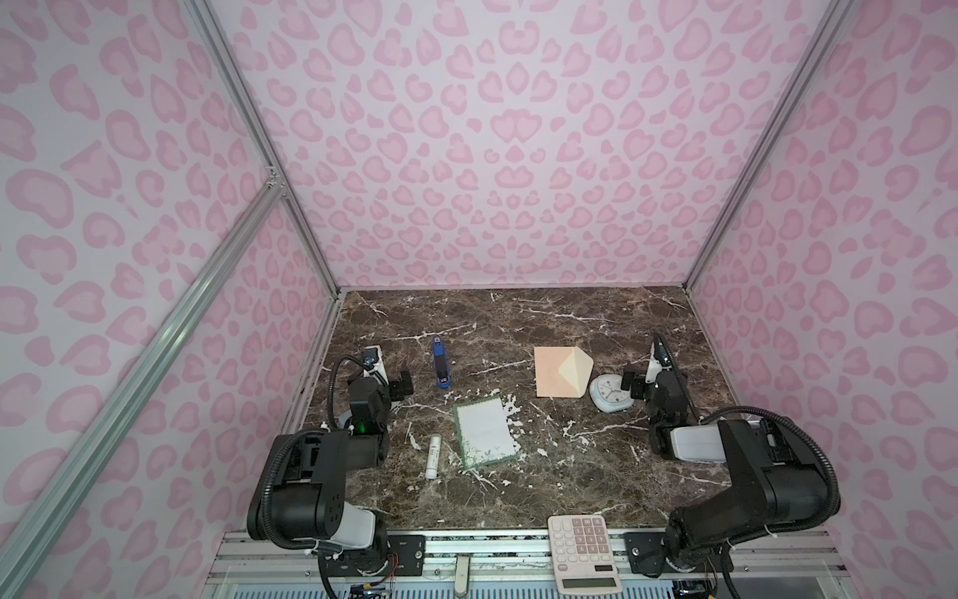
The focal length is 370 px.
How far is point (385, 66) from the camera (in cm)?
79.3
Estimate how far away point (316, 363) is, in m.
1.09
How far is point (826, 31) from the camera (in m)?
0.72
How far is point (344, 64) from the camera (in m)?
0.79
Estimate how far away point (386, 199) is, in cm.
102.7
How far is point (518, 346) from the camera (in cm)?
108.6
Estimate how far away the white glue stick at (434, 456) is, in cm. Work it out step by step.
True size ≈ 10.4 cm
Edge pixels: (430, 480), (437, 433)
Size in pixels = √((437 - 430)² + (480 - 433)²) = 48 px
Distance = focal length · true size / size in pixels = 370 · 10.4 / 48 = 80.2 cm
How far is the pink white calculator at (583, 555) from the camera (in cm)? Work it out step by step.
True size ≈ 12.1 cm
Edge pixels: (553, 559), (613, 551)
Size in pixels = √((613 - 553)² + (559 - 551)²) = 61 px
Distance = focal length · true size / size in pixels = 370 · 12.1 / 61 = 73.4 cm
